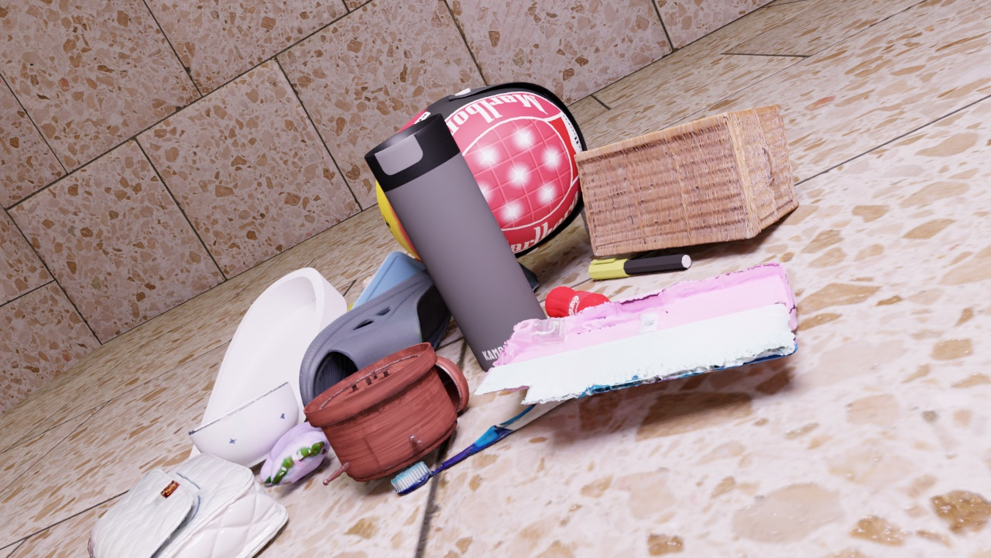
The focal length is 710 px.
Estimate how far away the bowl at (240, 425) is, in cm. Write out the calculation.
Edges: (199, 451), (297, 401)
Real span across the view ≈ 11.8 cm
Apparent span = √((297 - 199)² + (451 - 401)²) = 110 px
Depth = focal length · real span / apparent span = 710 · 11.8 / 110 = 76.2 cm
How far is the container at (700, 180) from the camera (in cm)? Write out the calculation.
Edges: (583, 200), (791, 163)
Real span across the view ≈ 21.6 cm
Apparent span = √((791 - 583)² + (200 - 163)²) = 211 px
Depth = focal length · real span / apparent span = 710 · 21.6 / 211 = 72.7 cm
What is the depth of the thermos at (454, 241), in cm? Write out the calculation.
Edges: (401, 130), (511, 334)
Real span across the view ≈ 22.3 cm
Apparent span = √((511 - 401)² + (334 - 130)²) = 232 px
Depth = focal length · real span / apparent span = 710 · 22.3 / 232 = 68.2 cm
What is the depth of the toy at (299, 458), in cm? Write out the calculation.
Edges: (265, 485), (321, 429)
Real span across the view ≈ 7.7 cm
Apparent span = √((321 - 265)² + (485 - 429)²) = 79 px
Depth = focal length · real span / apparent span = 710 · 7.7 / 79 = 69.2 cm
